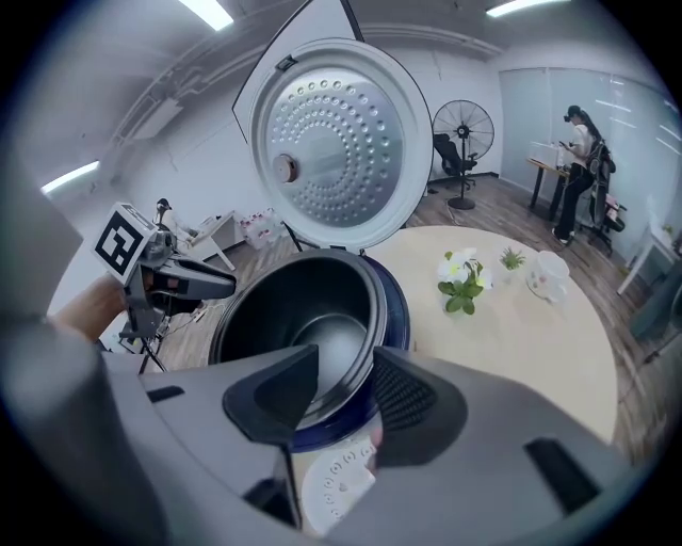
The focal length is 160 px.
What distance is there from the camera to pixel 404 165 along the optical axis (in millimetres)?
140

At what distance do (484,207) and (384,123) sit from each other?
106.99 inches

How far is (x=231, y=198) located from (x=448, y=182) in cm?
419.4

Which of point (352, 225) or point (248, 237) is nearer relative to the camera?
point (352, 225)

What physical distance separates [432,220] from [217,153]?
3.562 m

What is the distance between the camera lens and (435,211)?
6.653ft

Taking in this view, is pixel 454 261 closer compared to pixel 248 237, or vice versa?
pixel 454 261

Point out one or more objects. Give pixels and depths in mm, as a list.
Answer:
- cooker (399, 310): 156 mm

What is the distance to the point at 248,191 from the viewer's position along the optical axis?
2461mm

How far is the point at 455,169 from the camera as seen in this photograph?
224.8 centimetres

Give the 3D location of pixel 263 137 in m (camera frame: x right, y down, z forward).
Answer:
(-0.125, -0.195, 0.183)

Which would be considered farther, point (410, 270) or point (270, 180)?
point (410, 270)

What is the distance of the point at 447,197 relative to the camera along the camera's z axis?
2.260 meters

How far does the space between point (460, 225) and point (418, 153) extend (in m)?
2.079

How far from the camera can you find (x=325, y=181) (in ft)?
0.647

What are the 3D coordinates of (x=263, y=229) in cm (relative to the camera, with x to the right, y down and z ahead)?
(-146.7, -68.2, 258.2)

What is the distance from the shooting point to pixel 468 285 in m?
0.246

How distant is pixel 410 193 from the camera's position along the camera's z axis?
148 mm
